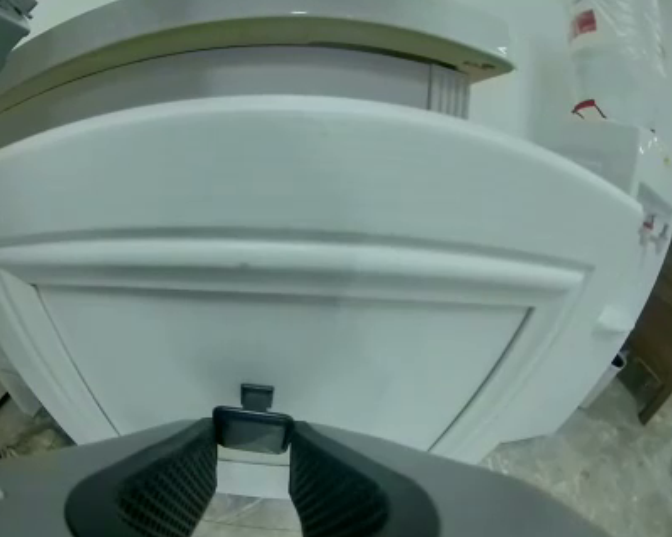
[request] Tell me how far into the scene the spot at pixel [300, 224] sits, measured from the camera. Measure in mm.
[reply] The depth is 92 mm.
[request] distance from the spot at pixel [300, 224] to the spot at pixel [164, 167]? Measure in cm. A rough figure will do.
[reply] roughly 5 cm
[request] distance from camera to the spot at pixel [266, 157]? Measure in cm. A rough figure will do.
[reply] It's 8 cm away.
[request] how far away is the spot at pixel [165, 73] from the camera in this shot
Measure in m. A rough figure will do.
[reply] Depth: 0.19 m.
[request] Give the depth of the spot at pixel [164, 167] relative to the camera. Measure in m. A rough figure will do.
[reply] It's roughly 0.07 m from the lens.
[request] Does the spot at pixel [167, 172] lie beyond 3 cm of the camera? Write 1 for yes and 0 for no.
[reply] 1
